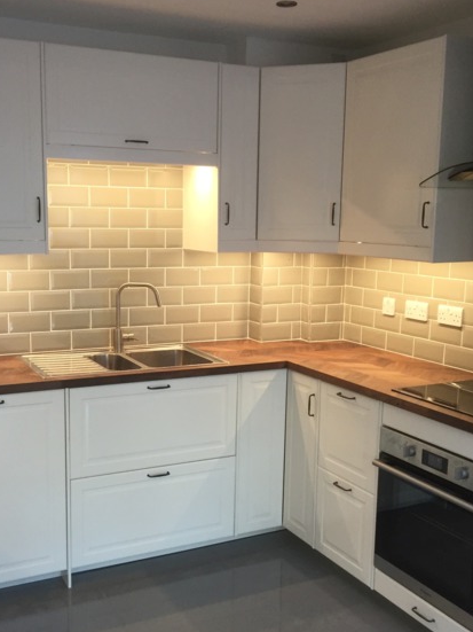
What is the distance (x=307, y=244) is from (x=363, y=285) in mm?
473

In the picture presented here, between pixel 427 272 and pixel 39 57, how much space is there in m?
1.97

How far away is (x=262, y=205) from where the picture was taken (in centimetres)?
353

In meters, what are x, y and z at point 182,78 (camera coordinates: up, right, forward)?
(1.07, -0.24, 3.28)

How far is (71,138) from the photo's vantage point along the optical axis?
308cm

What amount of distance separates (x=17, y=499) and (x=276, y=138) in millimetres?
2025

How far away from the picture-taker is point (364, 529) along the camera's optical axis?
299cm

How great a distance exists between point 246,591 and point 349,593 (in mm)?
435

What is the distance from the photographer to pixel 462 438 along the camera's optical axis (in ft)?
8.17

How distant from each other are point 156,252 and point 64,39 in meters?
1.08

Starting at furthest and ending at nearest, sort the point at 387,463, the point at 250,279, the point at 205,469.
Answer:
1. the point at 250,279
2. the point at 205,469
3. the point at 387,463

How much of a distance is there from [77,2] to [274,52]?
107cm

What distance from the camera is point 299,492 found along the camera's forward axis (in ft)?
11.2

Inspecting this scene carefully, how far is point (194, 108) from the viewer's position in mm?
3325

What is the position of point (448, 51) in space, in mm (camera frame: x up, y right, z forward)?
(1025, 820, 2852)

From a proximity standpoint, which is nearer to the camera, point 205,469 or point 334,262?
point 205,469

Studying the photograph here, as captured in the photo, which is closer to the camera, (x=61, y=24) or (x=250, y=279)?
(x=61, y=24)

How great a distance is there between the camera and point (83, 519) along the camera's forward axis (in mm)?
3053

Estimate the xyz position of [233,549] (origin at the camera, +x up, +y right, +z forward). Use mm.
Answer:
(-1109, -17, 3408)

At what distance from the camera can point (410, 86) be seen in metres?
3.02

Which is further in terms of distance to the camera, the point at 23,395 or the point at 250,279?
the point at 250,279

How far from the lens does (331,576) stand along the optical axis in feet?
10.5

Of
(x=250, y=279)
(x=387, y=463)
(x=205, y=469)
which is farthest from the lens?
(x=250, y=279)
